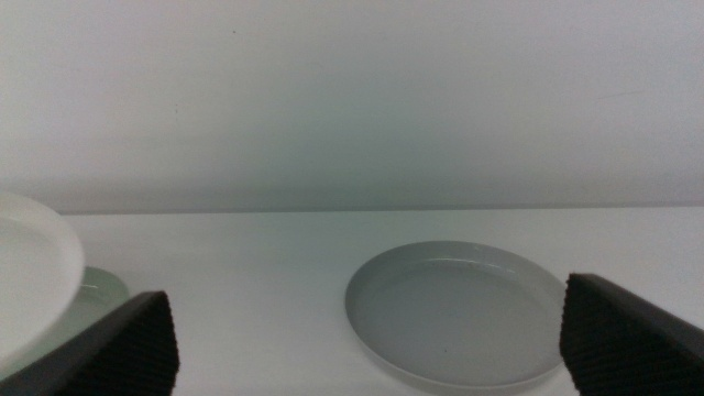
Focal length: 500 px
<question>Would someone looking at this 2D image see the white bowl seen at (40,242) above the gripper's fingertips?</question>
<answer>Yes.</answer>
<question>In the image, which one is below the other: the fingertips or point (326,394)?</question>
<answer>In the image, point (326,394) is below the fingertips.</answer>
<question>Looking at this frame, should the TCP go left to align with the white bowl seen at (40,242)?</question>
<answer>yes</answer>
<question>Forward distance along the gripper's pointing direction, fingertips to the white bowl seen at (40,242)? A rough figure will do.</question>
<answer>I'd say 10 in.</answer>
